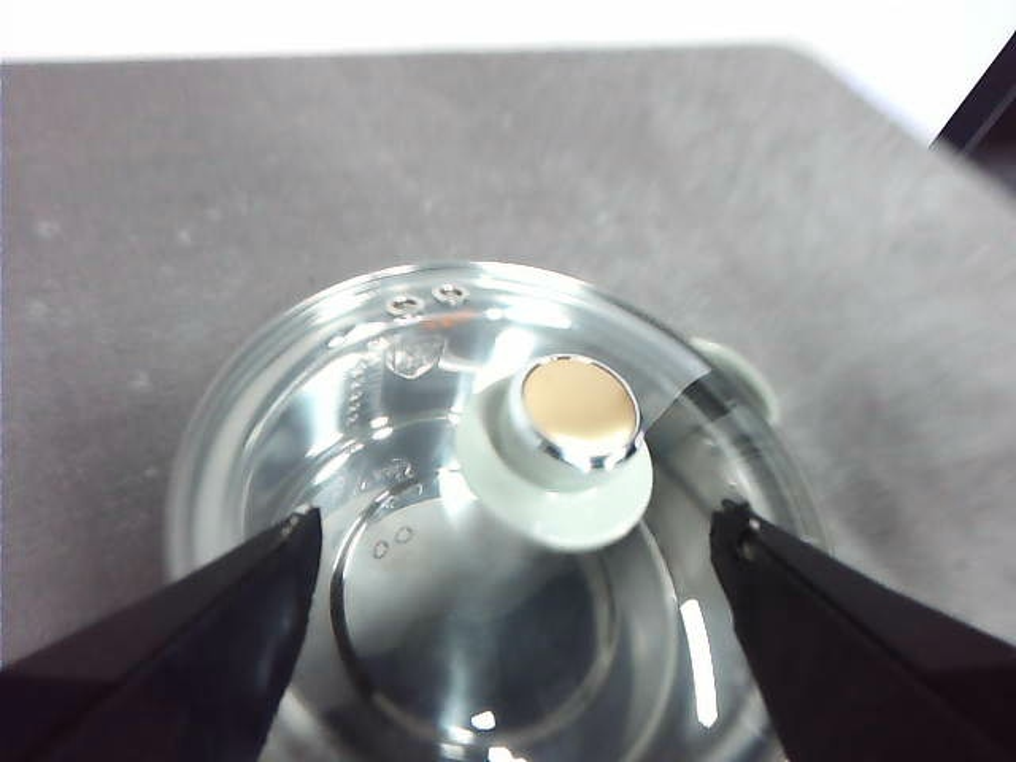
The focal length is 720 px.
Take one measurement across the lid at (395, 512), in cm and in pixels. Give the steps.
Actual size: about 24.5 cm
Opposite edges: (169, 512), (812, 512)
Size in the image = 812 - 169 = 643 px
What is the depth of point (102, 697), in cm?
7.2
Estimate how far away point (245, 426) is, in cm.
26.7
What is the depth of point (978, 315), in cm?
66.3
